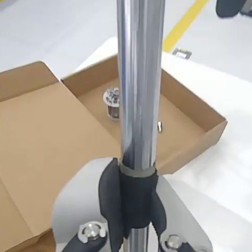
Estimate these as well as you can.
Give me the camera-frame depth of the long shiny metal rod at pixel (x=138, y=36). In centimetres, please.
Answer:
9.4
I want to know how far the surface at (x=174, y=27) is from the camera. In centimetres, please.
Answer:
194.4
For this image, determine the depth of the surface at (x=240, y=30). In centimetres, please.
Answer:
193.0
